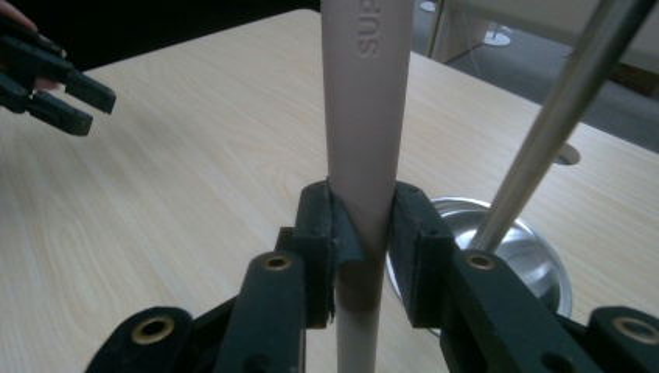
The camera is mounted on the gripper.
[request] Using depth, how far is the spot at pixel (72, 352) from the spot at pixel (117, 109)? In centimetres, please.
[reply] About 30.2 centimetres
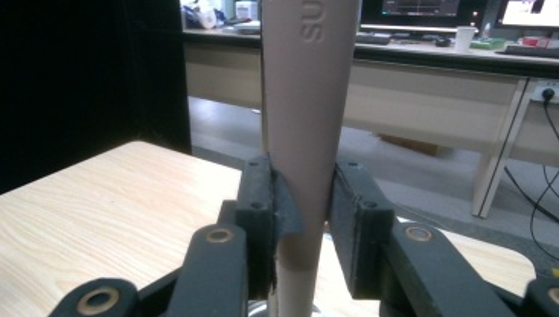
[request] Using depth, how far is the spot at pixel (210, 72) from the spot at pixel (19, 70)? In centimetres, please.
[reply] About 112.7 centimetres
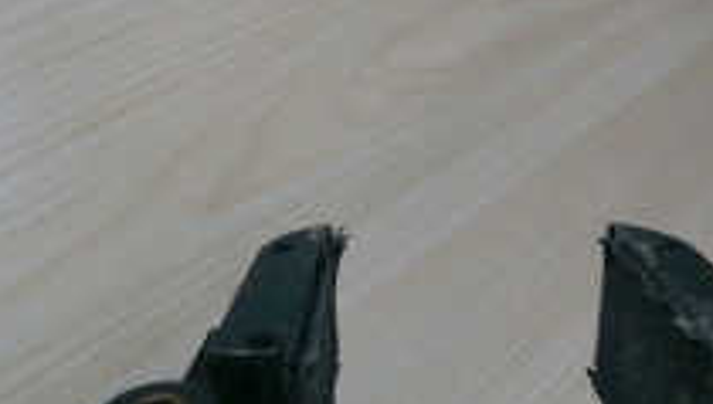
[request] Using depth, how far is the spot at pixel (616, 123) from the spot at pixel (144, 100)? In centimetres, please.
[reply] About 16.3 centimetres
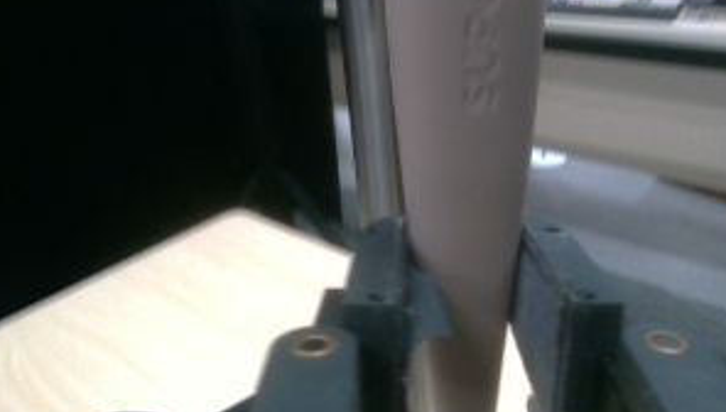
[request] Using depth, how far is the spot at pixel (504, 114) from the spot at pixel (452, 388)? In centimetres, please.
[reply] About 6.1 centimetres
